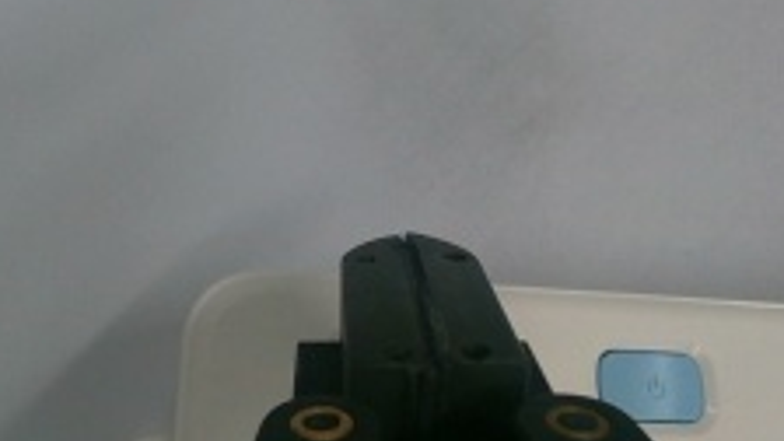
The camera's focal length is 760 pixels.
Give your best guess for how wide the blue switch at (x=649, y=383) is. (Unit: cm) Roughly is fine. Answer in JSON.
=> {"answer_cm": 1}
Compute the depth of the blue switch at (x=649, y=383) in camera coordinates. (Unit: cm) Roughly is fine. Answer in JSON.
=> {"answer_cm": 12}
